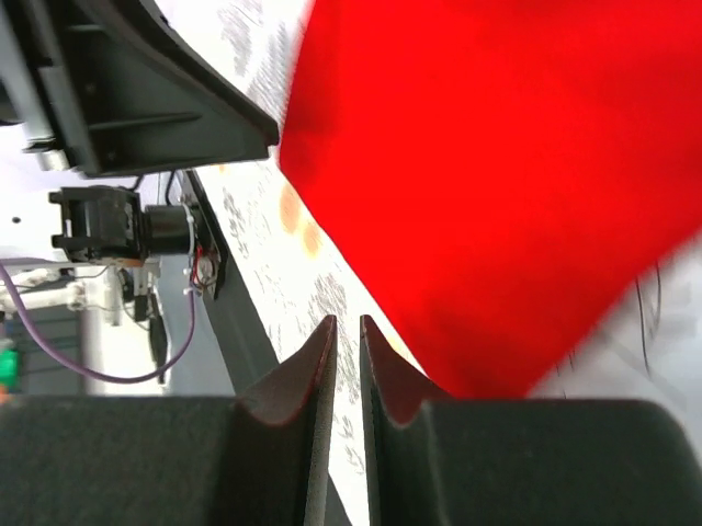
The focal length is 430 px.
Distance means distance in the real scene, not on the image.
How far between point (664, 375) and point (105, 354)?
8.963 ft

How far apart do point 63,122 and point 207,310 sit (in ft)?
1.22

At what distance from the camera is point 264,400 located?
0.08 m

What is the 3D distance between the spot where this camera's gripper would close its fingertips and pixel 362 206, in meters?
0.10

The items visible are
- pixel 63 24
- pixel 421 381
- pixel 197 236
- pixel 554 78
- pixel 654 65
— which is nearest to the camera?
pixel 421 381

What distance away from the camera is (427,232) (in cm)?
19.2

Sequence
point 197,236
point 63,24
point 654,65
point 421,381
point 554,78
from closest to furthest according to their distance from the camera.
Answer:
point 421,381 < point 654,65 < point 554,78 < point 63,24 < point 197,236

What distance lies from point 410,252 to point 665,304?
0.346 ft

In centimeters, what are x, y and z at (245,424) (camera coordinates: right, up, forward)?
(-1.0, -1.5, 4.2)

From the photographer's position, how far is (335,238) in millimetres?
258

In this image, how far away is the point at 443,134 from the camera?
179 millimetres

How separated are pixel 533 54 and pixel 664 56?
0.131 feet

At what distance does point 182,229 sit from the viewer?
1.656 feet

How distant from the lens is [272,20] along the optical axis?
1.059ft

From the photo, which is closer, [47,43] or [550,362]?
[550,362]

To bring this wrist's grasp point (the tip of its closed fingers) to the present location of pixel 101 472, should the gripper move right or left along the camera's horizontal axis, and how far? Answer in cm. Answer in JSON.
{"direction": "left", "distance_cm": 1.6}

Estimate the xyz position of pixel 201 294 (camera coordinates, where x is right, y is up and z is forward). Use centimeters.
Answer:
(-19.3, -3.4, 55.4)

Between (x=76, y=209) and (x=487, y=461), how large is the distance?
50.2 centimetres

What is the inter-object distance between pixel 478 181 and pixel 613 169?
5.0cm

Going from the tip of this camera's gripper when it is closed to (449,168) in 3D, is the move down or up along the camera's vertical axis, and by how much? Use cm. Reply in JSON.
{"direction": "up", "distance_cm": 6.0}

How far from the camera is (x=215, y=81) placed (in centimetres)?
20.7

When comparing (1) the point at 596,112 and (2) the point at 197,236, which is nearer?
(1) the point at 596,112

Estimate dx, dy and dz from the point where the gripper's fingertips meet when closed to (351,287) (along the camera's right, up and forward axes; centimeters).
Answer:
(0.1, 0.8, 10.0)

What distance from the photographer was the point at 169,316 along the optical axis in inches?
30.99

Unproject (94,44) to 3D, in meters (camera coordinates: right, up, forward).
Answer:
(-0.110, 0.096, 0.182)

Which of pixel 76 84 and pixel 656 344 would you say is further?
pixel 76 84

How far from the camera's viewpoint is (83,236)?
0.43 meters
